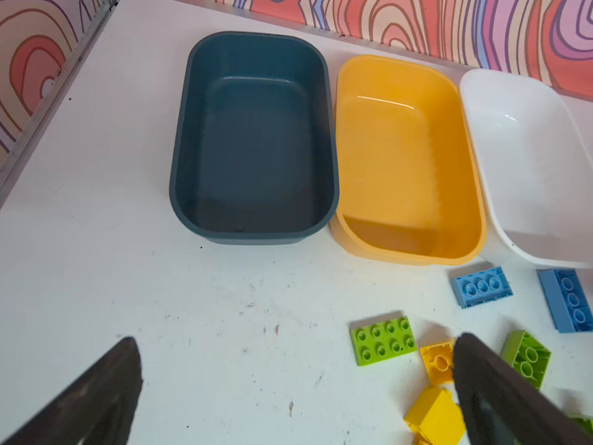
Prompt: Which direction, right or left, do you sweep the blue brick @ (568,303) to get it closer to the gripper, as the camera sees it?
Response: left

Prompt: If a plan requires the blue brick @ (568,303) to be left of the gripper in the camera view, is that requirement met?
Response: no

Prompt: If objects were handed over in order from the top of the image to the bottom, which of the yellow brick @ (433,419) or the blue brick @ (568,303) would be handed over first?
Response: the blue brick

Prompt: A scan reads the image's pixels row by row starting from the top. Which does it reach first, the yellow brick @ (433,419) or the blue brick @ (568,303)?
Response: the blue brick

